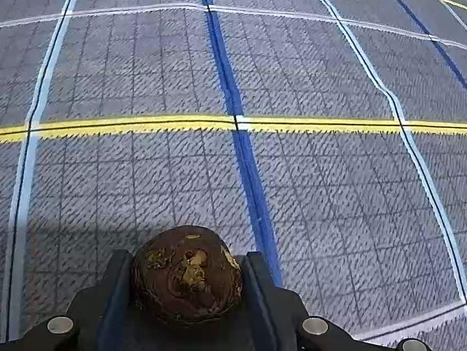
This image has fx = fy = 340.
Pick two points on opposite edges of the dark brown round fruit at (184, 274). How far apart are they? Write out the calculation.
Real size ≈ 3.2 cm
Opposite edges: (172, 228), (197, 324)
Size in pixels = √((197 − 172)² + (324 − 228)²) = 99 px
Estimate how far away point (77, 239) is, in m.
0.13
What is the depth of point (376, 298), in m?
0.12
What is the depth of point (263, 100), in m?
0.18
